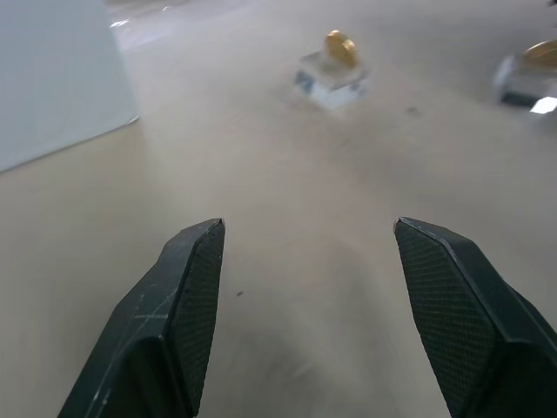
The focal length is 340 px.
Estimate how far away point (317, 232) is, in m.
0.140
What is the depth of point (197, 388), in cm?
6.9
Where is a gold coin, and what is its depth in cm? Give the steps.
Position in the image: (341, 48)
Edge pixels: (326, 37), (357, 60)
Apparent size = √((357 − 326)² + (60 − 37)²) = 39 px
Real size ≈ 2.2 cm
Distance = focal length × real size ÷ apparent size = 340 × 2.2 ÷ 39 = 19.2 cm
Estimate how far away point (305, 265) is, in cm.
13.0
